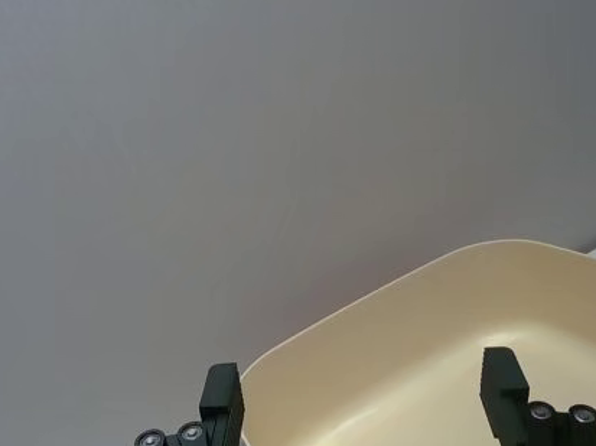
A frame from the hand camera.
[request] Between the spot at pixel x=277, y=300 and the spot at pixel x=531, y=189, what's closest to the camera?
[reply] The spot at pixel x=277, y=300 and the spot at pixel x=531, y=189 differ in depth, and the closer of them is the spot at pixel x=277, y=300.
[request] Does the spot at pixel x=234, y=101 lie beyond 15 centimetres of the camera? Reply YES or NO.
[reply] YES
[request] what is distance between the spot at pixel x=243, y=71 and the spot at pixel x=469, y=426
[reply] The distance of the spot at pixel x=243, y=71 from the spot at pixel x=469, y=426 is about 25.4 centimetres.
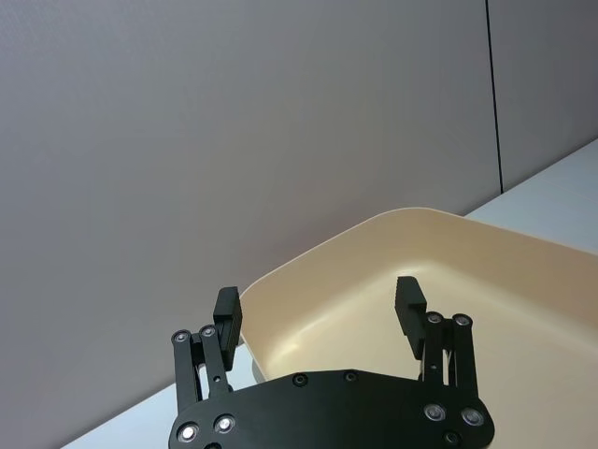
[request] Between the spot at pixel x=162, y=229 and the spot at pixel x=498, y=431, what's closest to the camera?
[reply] The spot at pixel x=162, y=229 and the spot at pixel x=498, y=431 differ in depth, and the closer of them is the spot at pixel x=498, y=431.
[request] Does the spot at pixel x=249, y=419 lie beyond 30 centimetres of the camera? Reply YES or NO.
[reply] NO
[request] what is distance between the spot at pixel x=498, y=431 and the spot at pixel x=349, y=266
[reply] The distance of the spot at pixel x=498, y=431 from the spot at pixel x=349, y=266 is about 19.4 centimetres.
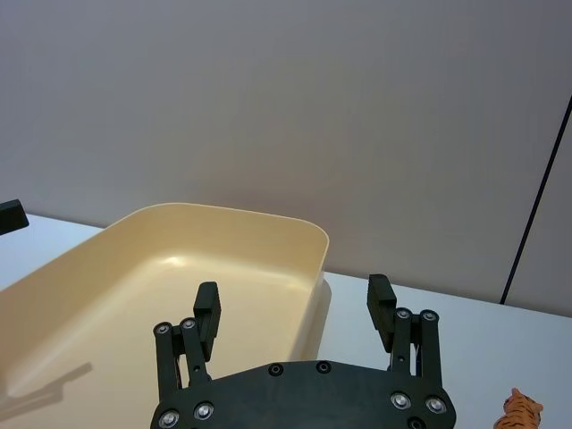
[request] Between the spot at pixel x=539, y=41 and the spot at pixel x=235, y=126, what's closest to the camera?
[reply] The spot at pixel x=539, y=41 and the spot at pixel x=235, y=126 differ in depth, and the closer of them is the spot at pixel x=539, y=41.
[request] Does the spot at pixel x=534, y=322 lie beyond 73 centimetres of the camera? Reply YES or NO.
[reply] NO
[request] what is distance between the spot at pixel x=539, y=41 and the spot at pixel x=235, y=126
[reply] The distance of the spot at pixel x=539, y=41 from the spot at pixel x=235, y=126 is about 31.4 centimetres.
